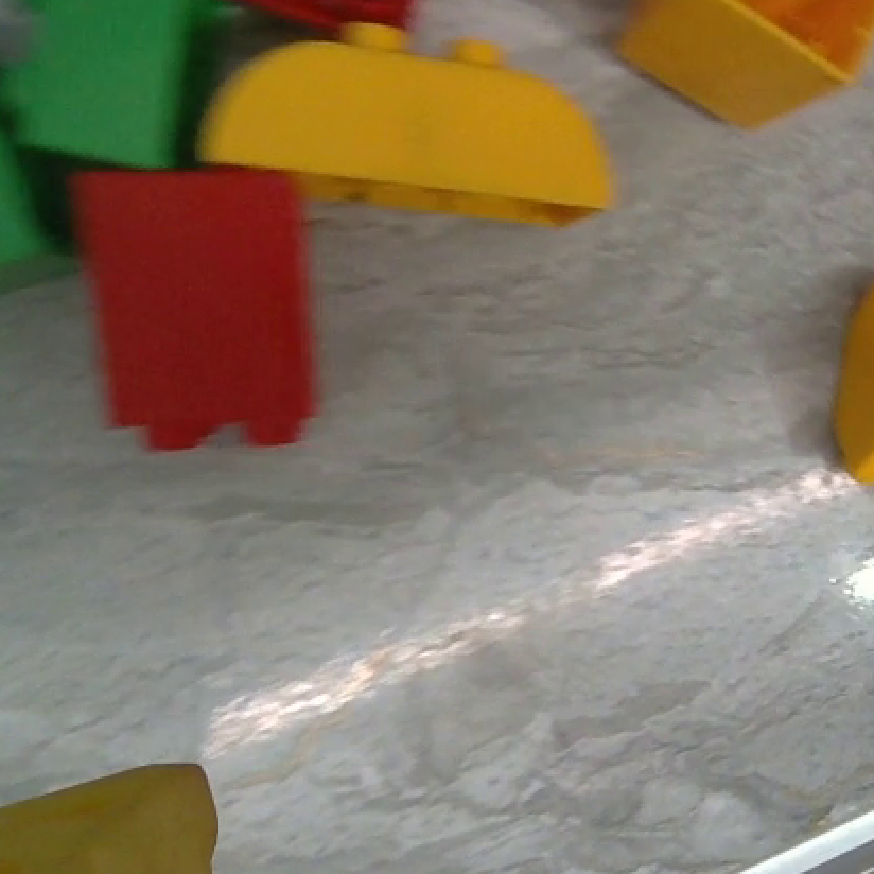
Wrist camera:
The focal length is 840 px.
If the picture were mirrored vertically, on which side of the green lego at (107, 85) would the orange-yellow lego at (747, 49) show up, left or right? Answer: right
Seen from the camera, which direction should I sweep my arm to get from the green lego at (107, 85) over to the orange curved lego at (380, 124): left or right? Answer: right
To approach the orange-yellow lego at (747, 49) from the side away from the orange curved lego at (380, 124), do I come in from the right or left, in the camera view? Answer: right
